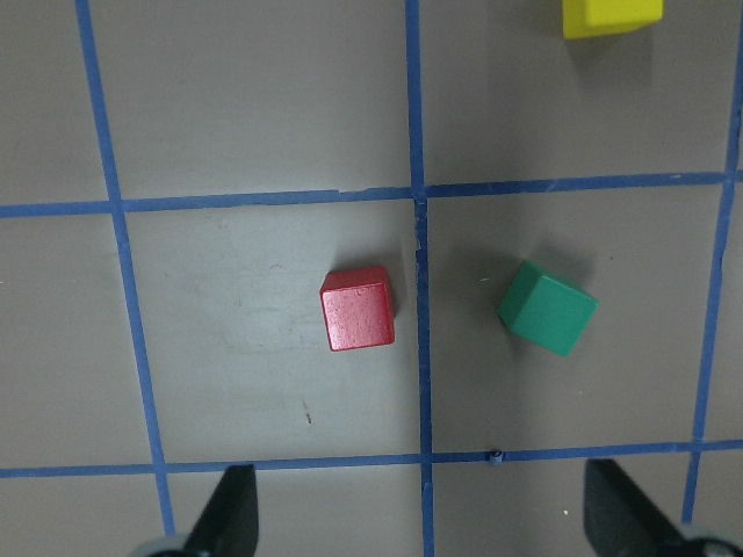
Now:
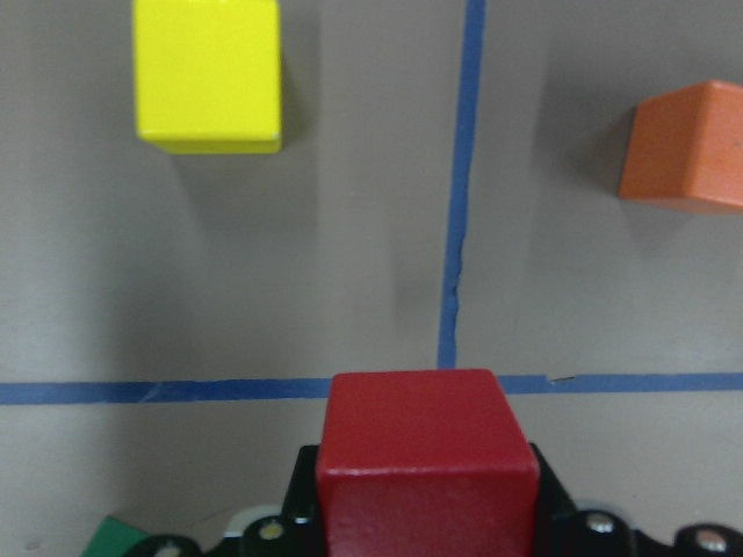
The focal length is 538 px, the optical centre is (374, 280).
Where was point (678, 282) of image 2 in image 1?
out of view
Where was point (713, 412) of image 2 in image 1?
out of view
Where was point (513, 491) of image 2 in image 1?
moved
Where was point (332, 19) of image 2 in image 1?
out of view
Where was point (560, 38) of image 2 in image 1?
out of view
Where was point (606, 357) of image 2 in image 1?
out of view
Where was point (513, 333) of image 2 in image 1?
out of view
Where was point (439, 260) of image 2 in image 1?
out of view
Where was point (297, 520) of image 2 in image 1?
on the gripper
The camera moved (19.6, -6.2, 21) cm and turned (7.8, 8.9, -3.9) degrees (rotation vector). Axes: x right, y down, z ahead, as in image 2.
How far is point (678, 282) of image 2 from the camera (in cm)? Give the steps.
Match in image 1: out of view, so can't triangulate
Estimated depth ~ 26.2 cm
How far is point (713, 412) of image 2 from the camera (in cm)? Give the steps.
Match in image 1: out of view, so can't triangulate
Estimated depth ~ 27.4 cm
